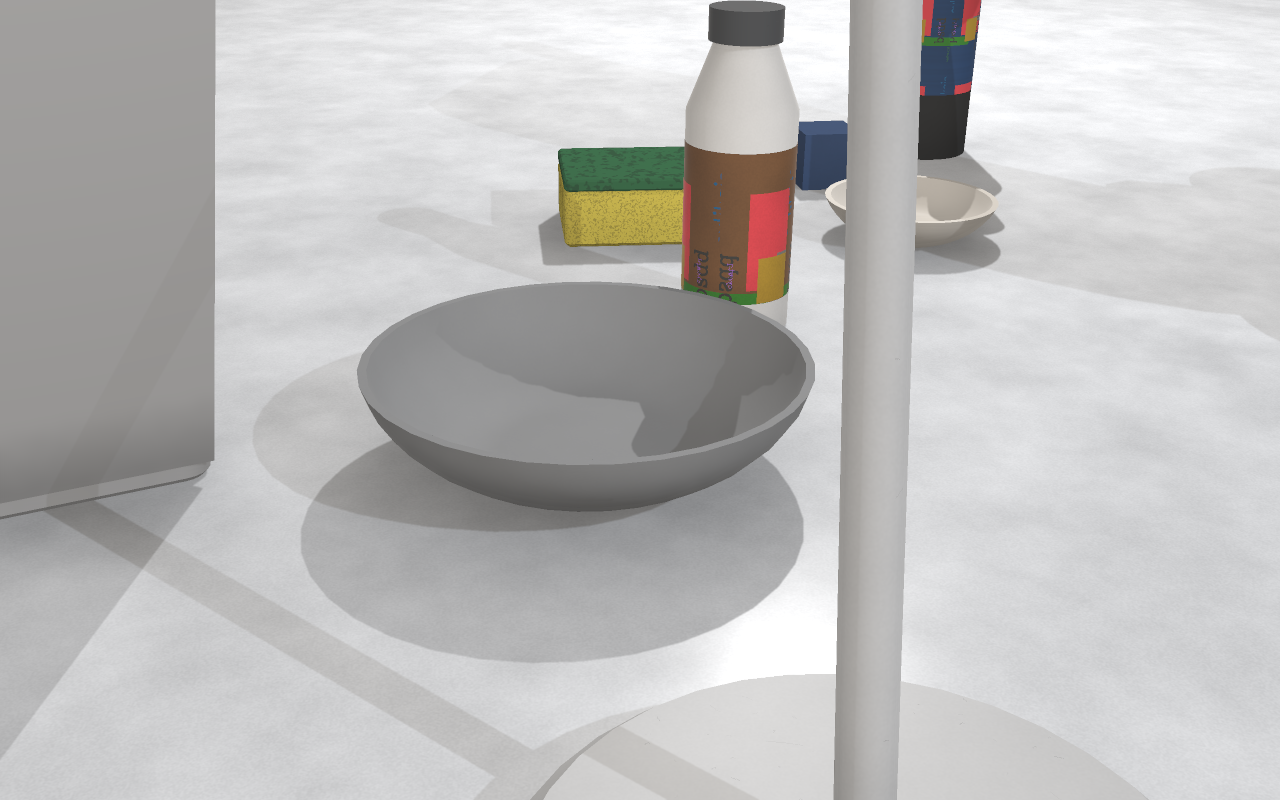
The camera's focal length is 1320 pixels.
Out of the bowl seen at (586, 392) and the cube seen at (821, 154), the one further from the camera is the cube.
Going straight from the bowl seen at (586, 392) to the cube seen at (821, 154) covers 12.5in.
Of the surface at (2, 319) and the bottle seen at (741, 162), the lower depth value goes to the surface at (2, 319).
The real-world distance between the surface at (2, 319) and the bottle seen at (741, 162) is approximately 11.1in.
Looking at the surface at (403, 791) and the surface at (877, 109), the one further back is the surface at (403, 791).
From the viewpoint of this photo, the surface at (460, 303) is 19.2in away.
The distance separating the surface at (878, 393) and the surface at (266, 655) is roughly 7.8in.
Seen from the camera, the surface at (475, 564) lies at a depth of 15.4in.
